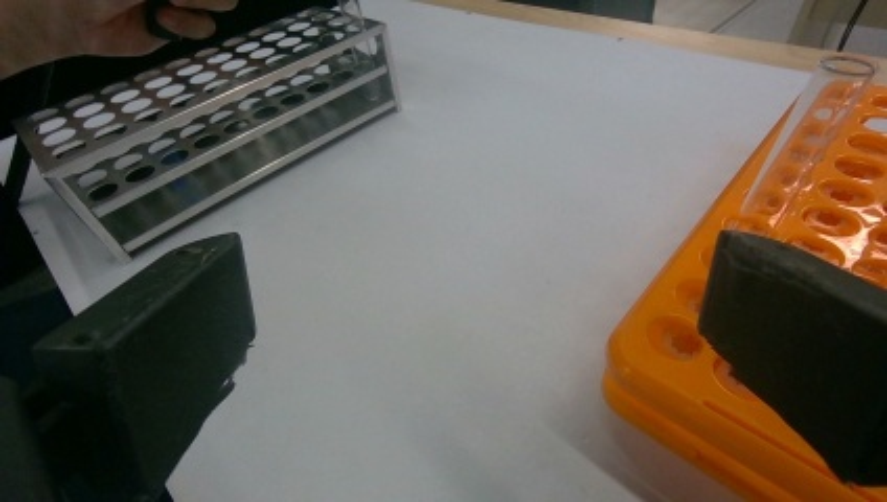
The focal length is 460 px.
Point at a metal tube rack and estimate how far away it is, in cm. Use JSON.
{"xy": [239, 128], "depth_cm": 32.0}
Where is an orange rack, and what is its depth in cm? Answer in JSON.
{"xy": [672, 390], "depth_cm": 14.4}
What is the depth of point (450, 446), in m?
0.185
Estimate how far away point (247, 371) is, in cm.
22.3
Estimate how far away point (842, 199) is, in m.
0.197
